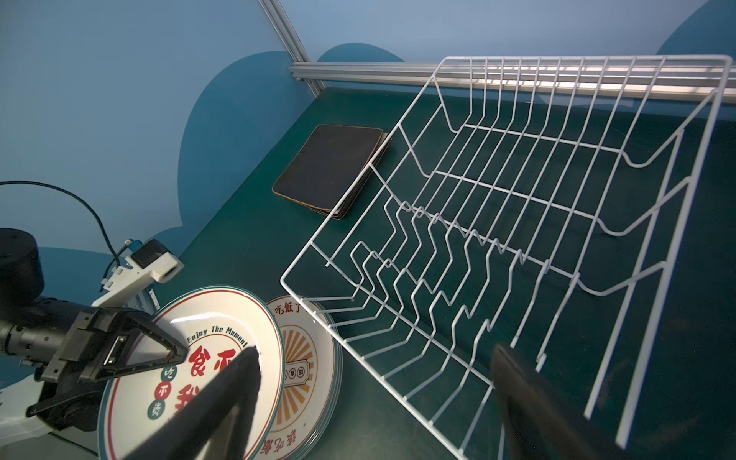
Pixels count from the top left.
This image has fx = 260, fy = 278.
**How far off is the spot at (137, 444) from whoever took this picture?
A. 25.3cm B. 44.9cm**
A

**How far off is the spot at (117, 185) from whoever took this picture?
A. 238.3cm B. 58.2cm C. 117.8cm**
B

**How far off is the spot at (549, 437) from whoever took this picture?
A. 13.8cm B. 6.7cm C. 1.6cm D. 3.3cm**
B

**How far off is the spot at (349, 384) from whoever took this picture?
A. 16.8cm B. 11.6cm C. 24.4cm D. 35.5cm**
D

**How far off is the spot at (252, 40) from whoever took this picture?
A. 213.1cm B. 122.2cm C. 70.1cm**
C

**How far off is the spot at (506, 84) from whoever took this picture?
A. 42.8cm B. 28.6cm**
A

